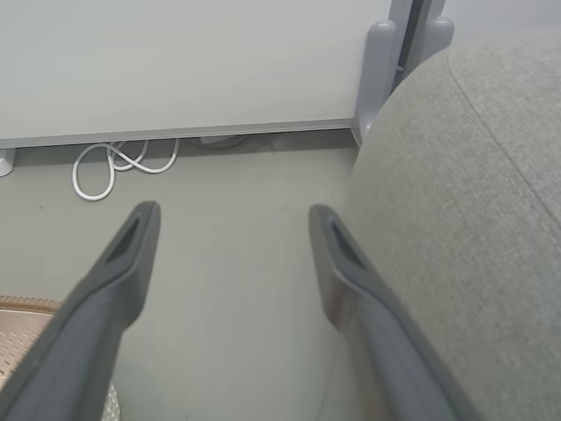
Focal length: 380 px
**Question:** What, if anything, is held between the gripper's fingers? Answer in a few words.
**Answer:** Nothing

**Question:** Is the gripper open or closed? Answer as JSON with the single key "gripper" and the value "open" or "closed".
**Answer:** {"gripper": "open"}

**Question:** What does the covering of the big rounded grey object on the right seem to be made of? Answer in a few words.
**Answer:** Woven fabric

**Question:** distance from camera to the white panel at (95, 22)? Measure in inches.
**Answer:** 19.0 in

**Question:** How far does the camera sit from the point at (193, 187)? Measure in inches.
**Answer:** 25.3 in

